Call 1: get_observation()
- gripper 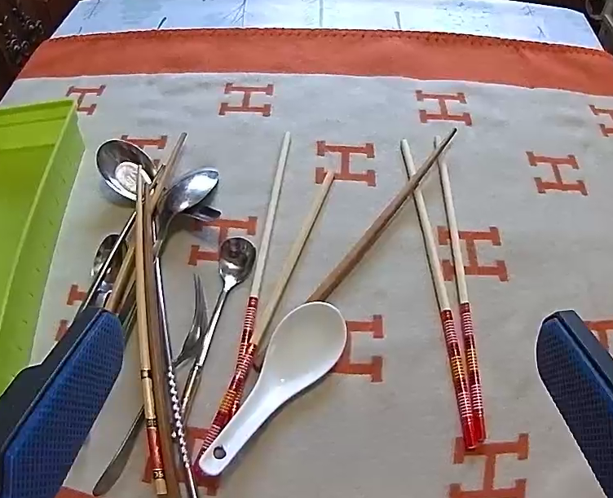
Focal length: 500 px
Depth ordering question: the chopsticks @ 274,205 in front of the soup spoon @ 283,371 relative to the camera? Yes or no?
No.
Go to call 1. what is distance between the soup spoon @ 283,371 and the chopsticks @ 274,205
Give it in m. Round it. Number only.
0.13
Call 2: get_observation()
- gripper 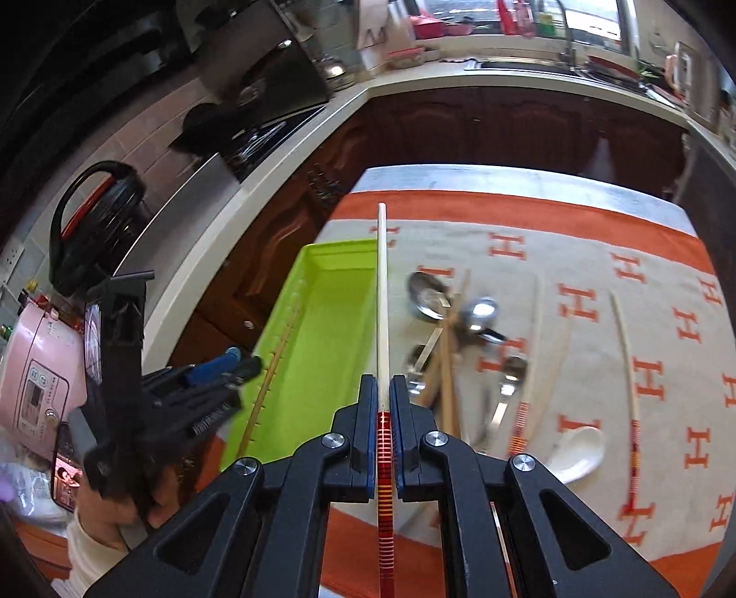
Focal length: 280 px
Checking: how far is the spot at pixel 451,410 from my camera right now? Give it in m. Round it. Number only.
0.23
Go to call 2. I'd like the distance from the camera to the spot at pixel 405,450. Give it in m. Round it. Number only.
0.08
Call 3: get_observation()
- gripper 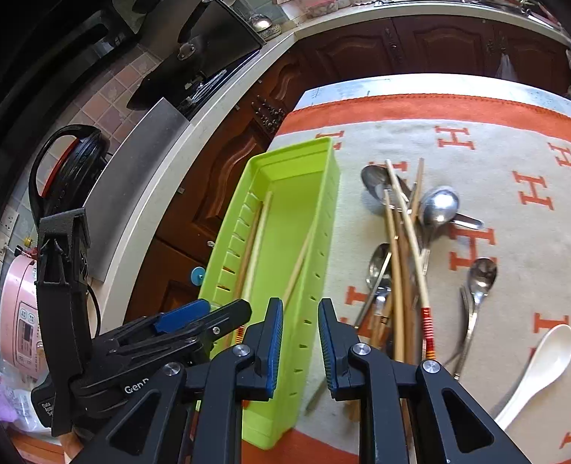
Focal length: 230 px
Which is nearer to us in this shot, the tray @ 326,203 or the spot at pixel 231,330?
spot at pixel 231,330
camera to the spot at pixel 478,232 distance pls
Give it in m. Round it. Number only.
0.15
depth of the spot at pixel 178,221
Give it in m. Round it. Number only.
0.38
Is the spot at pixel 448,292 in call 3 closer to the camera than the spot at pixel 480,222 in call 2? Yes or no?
Yes.
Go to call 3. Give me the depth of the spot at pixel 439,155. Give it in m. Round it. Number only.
0.21
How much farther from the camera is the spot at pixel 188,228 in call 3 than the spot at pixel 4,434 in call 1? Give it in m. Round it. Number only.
0.33
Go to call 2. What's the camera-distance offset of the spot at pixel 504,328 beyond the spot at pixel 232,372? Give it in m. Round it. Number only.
0.07
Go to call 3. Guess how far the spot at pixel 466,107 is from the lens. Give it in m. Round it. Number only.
0.21
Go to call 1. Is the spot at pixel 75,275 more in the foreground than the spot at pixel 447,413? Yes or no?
No.
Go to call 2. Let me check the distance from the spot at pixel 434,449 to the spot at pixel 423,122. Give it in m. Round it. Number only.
0.96
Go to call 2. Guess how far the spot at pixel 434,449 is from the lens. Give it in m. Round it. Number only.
0.08
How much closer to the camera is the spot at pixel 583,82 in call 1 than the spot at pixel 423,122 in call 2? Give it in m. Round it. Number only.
0.32
